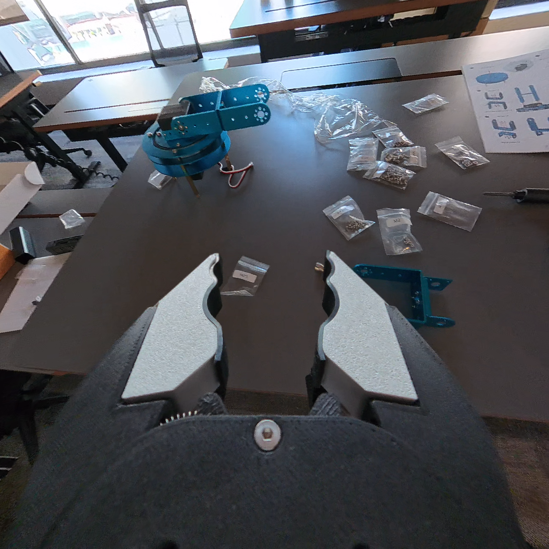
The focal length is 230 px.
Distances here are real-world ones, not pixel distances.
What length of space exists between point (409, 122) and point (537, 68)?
249mm

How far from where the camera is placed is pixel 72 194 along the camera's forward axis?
1.032 meters

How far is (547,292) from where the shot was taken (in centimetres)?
22.5

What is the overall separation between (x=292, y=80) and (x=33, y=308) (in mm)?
995

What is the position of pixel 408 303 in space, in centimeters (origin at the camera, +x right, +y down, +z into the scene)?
(13.8, 3.0, 23.8)

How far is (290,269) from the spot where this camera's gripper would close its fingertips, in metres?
0.125

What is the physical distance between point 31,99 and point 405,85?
3.041m

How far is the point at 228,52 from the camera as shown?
274.9 centimetres

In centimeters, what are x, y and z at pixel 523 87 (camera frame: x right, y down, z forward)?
(41.9, -31.5, 38.7)

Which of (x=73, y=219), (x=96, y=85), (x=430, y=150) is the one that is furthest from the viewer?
(x=96, y=85)

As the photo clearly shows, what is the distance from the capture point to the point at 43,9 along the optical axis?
2.661 metres

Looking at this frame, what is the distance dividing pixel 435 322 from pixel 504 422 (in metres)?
1.257

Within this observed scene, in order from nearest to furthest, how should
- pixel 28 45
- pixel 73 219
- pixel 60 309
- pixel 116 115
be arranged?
pixel 60 309
pixel 73 219
pixel 116 115
pixel 28 45

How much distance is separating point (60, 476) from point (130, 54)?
4.428m

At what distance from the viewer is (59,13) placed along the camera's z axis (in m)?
2.708

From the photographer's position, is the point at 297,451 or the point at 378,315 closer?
the point at 297,451

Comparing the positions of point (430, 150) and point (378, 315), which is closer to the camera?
point (378, 315)

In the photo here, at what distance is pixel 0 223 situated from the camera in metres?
0.812

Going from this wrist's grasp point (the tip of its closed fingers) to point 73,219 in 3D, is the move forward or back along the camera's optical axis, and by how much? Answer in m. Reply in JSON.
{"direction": "forward", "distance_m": 0.778}

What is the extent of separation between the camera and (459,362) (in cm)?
20.5

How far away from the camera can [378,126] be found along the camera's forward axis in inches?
15.51

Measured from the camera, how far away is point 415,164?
13.15 inches

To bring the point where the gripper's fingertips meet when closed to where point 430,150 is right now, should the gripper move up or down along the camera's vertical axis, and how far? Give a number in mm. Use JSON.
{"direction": "up", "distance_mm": 173}

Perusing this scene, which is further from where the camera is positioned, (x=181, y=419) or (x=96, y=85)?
(x=96, y=85)

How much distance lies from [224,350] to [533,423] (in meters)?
1.507

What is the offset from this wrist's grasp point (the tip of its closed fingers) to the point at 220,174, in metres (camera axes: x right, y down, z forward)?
(-0.089, -0.153, 0.233)

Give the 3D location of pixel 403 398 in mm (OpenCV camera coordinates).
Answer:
(34, 33, 60)
